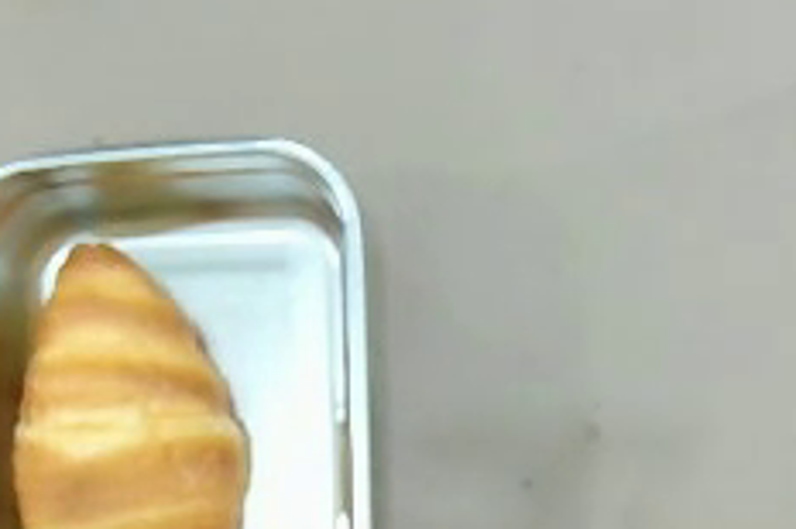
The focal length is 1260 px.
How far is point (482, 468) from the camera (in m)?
0.392
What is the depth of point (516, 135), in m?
0.404
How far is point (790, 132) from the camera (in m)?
0.394
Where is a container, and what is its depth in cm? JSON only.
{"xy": [245, 224], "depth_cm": 40.5}
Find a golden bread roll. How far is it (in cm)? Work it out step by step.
Location: (128, 444)
Edge pixels: (15, 479), (245, 479)
Size in pixels = 245 - 15 = 230 px
Actual size: about 6.8 cm
Distance = focal length * actual size / size in pixels = 1260 * 6.8 / 230 = 37.3 cm
